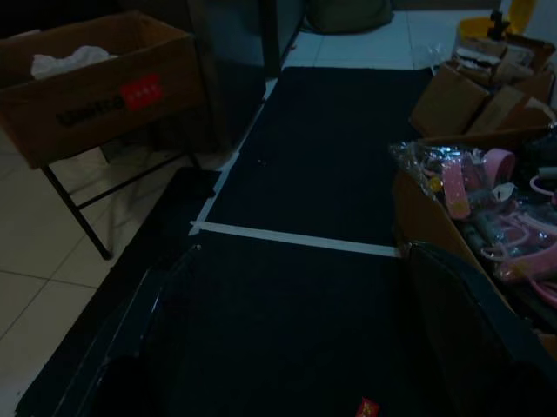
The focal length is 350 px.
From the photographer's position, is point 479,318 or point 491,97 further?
point 491,97

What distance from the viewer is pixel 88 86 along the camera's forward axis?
0.812 m

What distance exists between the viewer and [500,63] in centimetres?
109.7

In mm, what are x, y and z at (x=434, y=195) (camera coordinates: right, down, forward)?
(333, -18, 754)

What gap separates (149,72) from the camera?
0.881m

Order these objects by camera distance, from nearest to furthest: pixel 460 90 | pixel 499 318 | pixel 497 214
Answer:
pixel 499 318, pixel 497 214, pixel 460 90

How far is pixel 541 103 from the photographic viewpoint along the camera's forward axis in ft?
3.262

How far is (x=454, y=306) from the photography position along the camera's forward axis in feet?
0.266

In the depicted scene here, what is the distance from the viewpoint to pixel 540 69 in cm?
113.4

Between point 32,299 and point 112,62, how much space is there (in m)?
0.750

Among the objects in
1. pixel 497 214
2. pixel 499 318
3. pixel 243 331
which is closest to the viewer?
pixel 499 318

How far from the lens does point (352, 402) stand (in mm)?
773

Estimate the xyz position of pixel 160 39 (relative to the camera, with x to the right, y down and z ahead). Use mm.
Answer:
(-341, -481, 1048)

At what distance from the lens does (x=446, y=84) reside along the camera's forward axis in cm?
125.2

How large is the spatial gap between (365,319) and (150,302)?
3.021 ft

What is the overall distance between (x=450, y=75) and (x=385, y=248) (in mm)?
666

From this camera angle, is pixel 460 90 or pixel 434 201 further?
pixel 460 90

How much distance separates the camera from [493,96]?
1103mm

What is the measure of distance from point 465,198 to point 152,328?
74.4cm

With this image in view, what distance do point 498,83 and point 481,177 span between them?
577 mm

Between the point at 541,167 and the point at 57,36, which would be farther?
the point at 57,36

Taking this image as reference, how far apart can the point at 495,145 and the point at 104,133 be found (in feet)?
3.185

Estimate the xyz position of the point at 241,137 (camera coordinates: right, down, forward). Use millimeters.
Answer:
(-156, -289, 1568)
